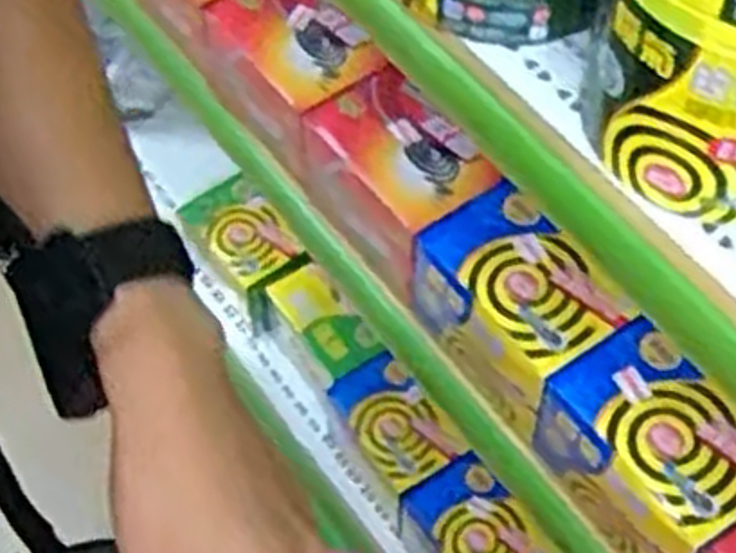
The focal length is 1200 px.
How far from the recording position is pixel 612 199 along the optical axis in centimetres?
54.0

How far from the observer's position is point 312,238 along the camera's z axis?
0.950 meters

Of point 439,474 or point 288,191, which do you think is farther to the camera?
point 439,474

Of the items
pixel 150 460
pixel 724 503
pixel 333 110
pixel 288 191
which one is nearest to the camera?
pixel 150 460

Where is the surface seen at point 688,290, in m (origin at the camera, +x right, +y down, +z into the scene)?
(0.138, 0.006, 0.519)

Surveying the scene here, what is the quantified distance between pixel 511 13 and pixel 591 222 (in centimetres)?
11.2

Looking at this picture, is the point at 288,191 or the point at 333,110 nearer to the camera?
the point at 333,110

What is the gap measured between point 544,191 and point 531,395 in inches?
9.02

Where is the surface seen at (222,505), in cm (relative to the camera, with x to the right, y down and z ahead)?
(-5.3, 8.3, 43.7)

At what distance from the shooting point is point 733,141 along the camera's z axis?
48.9cm

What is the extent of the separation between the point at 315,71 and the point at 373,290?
0.554 ft

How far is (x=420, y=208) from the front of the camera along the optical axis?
81.3 cm

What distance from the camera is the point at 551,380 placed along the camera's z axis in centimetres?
74.8

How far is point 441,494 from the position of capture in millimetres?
1126

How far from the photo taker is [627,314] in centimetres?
76.3

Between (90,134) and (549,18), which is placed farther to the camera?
(549,18)

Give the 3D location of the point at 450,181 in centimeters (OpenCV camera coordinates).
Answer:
(5.6, -6.5, 82.3)

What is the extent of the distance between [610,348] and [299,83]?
0.307m

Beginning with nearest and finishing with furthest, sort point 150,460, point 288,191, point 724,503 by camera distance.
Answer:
point 150,460 < point 724,503 < point 288,191

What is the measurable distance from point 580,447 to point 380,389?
0.454m

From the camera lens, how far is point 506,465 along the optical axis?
2.779ft

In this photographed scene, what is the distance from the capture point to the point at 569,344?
74.7cm

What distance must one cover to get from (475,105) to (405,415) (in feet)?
2.013
